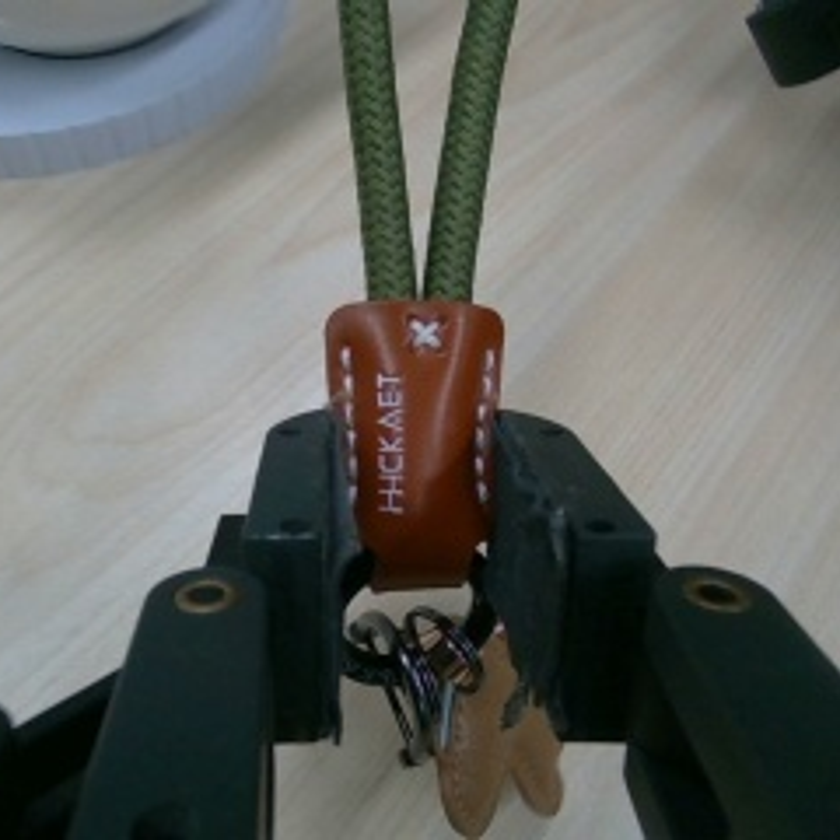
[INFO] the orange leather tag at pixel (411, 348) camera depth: 9 cm
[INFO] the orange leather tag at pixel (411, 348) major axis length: 3 cm
